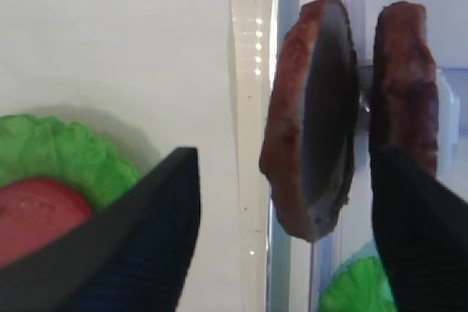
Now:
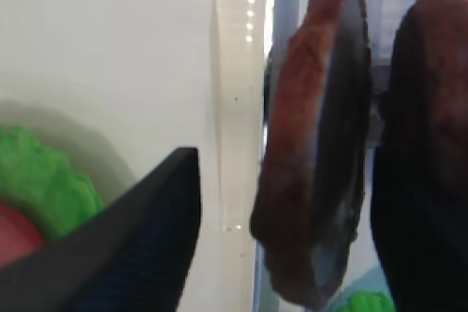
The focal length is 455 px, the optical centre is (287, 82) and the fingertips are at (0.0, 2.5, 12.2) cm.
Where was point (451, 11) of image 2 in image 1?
[403, 11]
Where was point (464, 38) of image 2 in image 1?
[410, 29]
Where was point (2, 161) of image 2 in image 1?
[61, 151]
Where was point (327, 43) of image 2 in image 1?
[311, 35]
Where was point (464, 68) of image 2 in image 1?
[407, 48]
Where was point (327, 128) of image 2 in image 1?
[313, 95]
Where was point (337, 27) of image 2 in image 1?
[320, 24]
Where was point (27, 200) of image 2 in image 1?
[81, 182]
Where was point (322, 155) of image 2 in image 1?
[310, 113]
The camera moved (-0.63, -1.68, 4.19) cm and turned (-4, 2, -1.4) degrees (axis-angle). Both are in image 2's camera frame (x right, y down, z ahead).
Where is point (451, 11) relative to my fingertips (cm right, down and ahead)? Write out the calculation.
In image 1: (403, 11)
Lens distortion: small
Corrected for the turn = (403, 11) rotated by (4, -2, 1.4) degrees = (390, -19)
Disparity in x = 390 - 451 = -61 px
Pixels from centre = 390 - 287 = 103 px
Depth = (focal length * move right - pixels from centre * move ahead) / disparity = (455 * (-0.63) - 103 * 4.19) / (-61) = (-286.65 - 431.57) / (-61) = -718.22 / (-61) = 11.8 cm
Right of the camera = (x - centre x) * depth / focal length = (451 - 287) * 11.8 / 455 = 4.3 cm
Down from the camera = (y - centre y) * depth / focal length = (11 - 82) * 11.8 / 455 = -1.8 cm
From the fingertips = (right, down, depth) - fingertips = (4.3, -1.8, 11.8) - (0.0, 2.5, 12.2) = (4.3, -4.3, -0.4) cm
Would closing now pinch that exact spot? no
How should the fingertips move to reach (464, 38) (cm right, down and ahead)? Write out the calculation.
In image 1: (410, 29)
Lens distortion: small
Corrected for the turn = (410, 29) rotated by (4, -2, 1.4) degrees = (396, 0)
Disparity in x = 396 - 464 = -68 px
Pixels from centre = 396 - 287 = 109 px
Depth = (focal length * move right - pixels from centre * move ahead) / disparity = (455 * (-0.63) - 109 * 4.19) / (-68) = (-286.65 - 456.71) / (-68) = -743.36 / (-68) = 10.9 cm
Right of the camera = (x - centre x) * depth / focal length = (464 - 287) * 10.9 / 455 = 4.2 cm
Down from the camera = (y - centre y) * depth / focal length = (38 - 82) * 10.9 / 455 = -1.1 cm
From the fingertips = (right, down, depth) - fingertips = (4.2, -1.1, 10.9) - (0.0, 2.5, 12.2) = (4.2, -3.6, -1.3) cm
Would closing now pinch that exact spot? no
